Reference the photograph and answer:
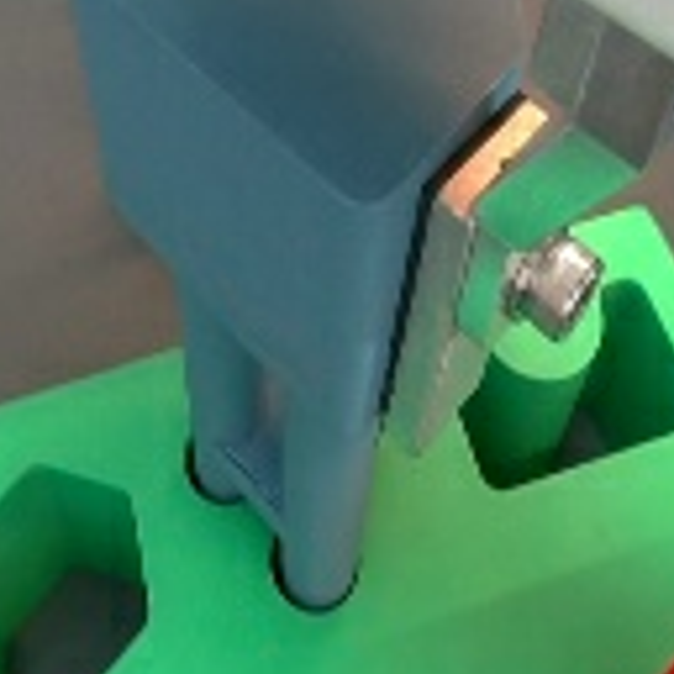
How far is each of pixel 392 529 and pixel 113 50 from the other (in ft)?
0.38

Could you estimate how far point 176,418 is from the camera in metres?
0.22

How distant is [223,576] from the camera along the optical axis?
20.0cm

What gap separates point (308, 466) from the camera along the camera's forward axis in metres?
0.17

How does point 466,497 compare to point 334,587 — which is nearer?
point 334,587

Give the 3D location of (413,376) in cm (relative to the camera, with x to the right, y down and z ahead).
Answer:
(1.2, 0.5, 13.7)

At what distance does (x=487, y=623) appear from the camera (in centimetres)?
19.9

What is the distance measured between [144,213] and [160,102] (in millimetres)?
26

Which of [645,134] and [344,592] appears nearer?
[645,134]

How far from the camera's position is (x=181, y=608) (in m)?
0.20

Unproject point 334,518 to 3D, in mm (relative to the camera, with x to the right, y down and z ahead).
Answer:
(-1, 29, 178)

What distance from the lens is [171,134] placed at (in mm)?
136

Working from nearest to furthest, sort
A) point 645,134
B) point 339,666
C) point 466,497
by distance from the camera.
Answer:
1. point 645,134
2. point 339,666
3. point 466,497

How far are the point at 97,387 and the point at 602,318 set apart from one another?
15.2cm

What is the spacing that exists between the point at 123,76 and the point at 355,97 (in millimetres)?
42

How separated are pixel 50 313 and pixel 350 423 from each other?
18.6 centimetres

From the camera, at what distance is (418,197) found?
118 millimetres

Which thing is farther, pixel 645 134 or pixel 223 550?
pixel 223 550

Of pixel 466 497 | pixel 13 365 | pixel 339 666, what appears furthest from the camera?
pixel 13 365

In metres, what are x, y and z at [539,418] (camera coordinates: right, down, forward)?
(0.057, 0.018, 0.243)

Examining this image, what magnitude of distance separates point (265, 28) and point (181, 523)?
0.11 metres

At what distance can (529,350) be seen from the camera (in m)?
0.24

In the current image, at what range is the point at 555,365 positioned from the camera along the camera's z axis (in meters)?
0.23
